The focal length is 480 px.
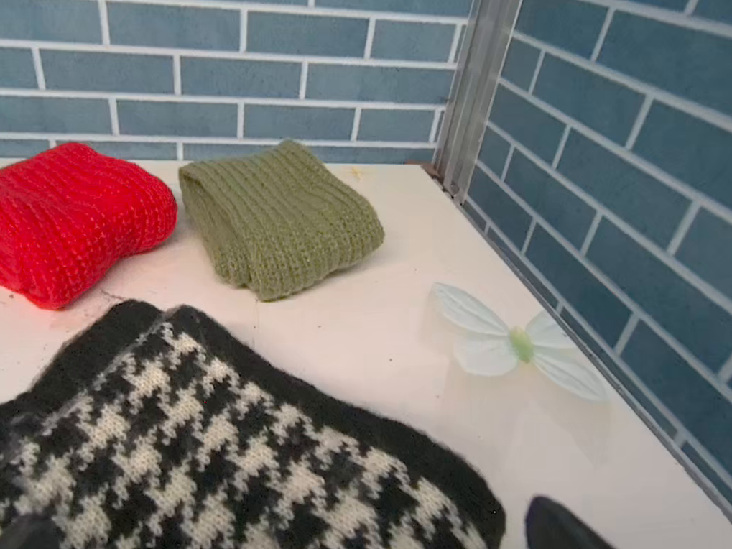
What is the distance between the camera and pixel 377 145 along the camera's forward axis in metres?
0.54

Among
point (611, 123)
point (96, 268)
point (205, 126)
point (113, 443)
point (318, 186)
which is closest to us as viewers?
point (113, 443)

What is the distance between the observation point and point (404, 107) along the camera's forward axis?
1.722 feet

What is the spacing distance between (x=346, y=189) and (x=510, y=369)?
0.14 meters

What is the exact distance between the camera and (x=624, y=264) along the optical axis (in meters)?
0.39

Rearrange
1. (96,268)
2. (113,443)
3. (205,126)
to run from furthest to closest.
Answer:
(205,126) > (96,268) > (113,443)

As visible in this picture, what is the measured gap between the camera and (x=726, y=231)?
1.060 feet

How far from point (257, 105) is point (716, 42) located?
1.125 feet

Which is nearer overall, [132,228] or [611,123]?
[132,228]

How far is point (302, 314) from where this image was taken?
1.011 ft

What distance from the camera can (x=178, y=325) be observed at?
0.21 metres

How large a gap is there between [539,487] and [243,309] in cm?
17.8

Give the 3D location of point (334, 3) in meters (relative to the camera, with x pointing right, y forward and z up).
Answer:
(-0.031, 0.440, 0.235)

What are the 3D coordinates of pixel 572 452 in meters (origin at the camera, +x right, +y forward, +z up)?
(0.101, 0.276, -0.083)

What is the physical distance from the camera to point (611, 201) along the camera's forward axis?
39.6 cm

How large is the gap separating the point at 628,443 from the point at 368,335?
14.2cm

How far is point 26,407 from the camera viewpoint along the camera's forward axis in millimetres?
172

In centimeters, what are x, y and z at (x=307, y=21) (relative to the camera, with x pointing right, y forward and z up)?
(-5.6, 44.1, 22.2)

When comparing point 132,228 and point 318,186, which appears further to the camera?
point 318,186

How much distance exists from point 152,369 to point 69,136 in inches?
13.38

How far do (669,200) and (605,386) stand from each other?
0.409ft

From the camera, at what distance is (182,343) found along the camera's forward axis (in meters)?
0.20

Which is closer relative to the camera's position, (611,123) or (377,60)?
(611,123)
